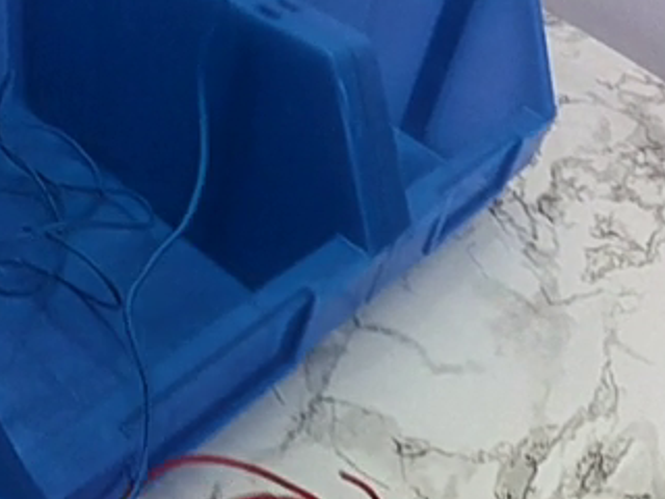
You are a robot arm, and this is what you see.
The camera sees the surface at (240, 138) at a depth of 9.5 in.
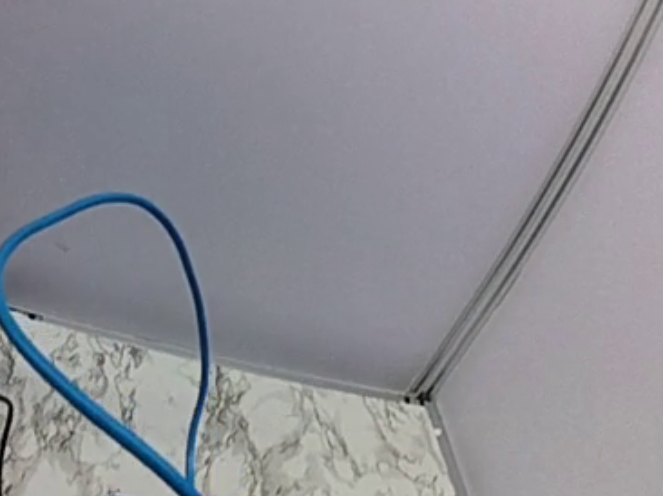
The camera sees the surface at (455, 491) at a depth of 33.7 in.
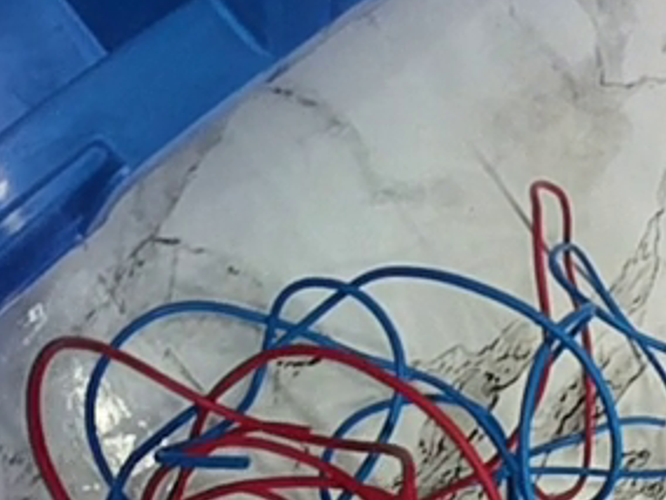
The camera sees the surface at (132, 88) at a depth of 4.1 in.
